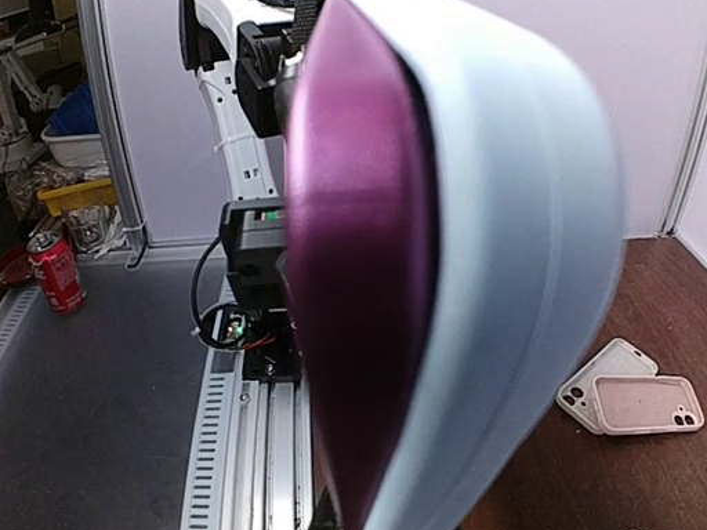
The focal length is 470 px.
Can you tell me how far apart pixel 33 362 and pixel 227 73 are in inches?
18.33

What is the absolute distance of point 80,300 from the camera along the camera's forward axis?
62.8 centimetres

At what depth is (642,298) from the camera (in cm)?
62.3

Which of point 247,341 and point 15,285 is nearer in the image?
point 247,341

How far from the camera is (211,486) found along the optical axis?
0.42m

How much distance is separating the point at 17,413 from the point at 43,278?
19.6 cm

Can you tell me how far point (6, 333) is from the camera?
58.3 cm

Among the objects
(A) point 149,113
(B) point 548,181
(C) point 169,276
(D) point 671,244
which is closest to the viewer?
(B) point 548,181

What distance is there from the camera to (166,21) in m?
0.56

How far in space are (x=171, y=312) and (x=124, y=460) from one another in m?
0.24

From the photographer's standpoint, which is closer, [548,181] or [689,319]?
[548,181]

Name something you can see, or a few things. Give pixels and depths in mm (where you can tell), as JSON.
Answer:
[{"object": "case", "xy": [514, 275], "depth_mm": 40}, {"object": "purple-looking phone", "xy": [355, 275]}]

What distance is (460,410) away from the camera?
0.147 ft

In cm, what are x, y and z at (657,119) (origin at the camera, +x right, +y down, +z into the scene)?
(54.7, -26.3, 69.2)

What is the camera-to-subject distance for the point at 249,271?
0.16m

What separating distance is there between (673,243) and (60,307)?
1.06m

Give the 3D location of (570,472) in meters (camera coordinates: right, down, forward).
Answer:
(0.220, 0.215, 0.412)

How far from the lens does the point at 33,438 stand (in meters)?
0.44
